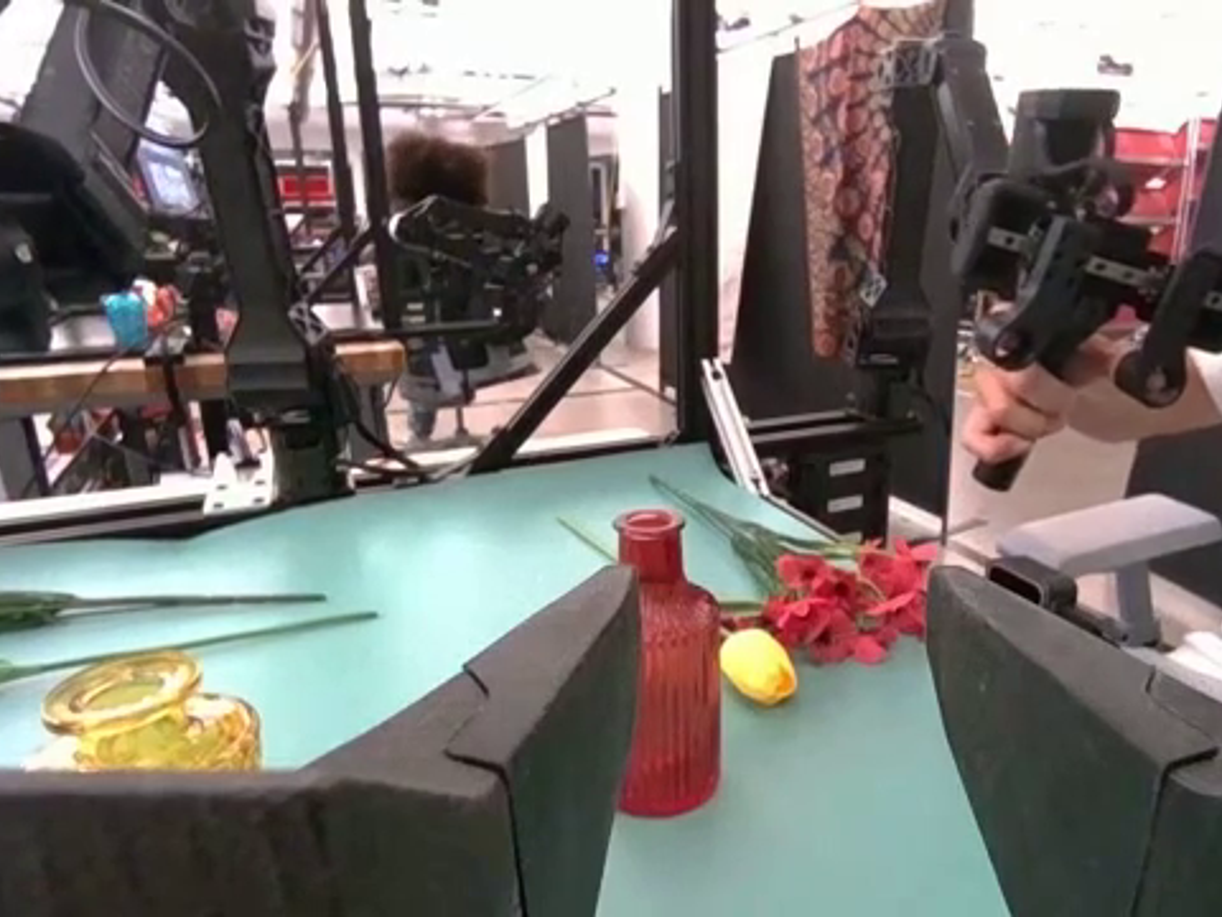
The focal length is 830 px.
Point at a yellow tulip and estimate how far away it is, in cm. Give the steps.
Position in the image: (754, 661)
Opposite edges: (739, 631), (775, 704)
Size in the image = √((775 - 739)² + (704 - 631)²) = 81 px
Physical size ≈ 4.4 cm
Distance = focal length × physical size / size in the image = 830 × 4.4 / 81 = 45.1 cm
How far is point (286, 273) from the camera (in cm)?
63.2
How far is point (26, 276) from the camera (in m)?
0.357
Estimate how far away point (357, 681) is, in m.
0.454
